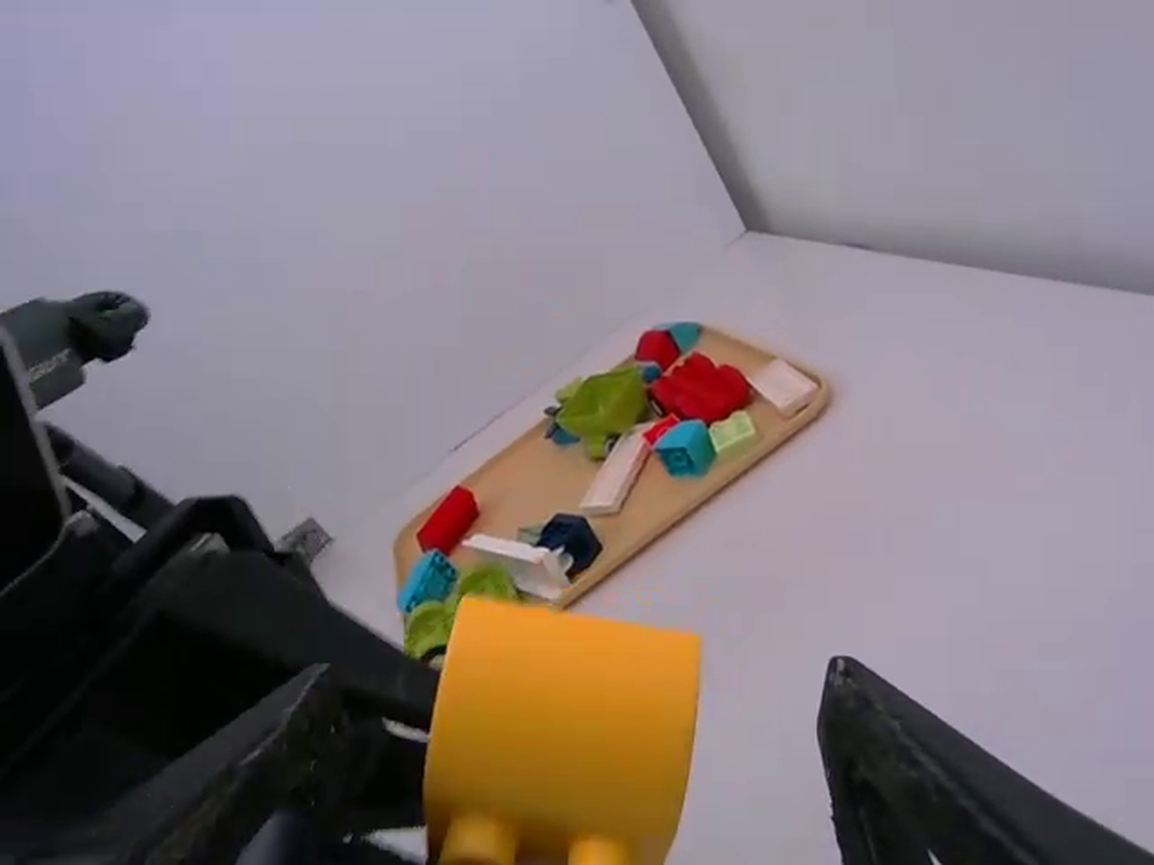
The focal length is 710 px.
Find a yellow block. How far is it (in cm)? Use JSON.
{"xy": [561, 714], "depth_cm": 8.4}
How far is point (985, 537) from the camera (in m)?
0.36
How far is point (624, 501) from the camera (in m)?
0.56
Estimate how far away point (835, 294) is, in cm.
63.4
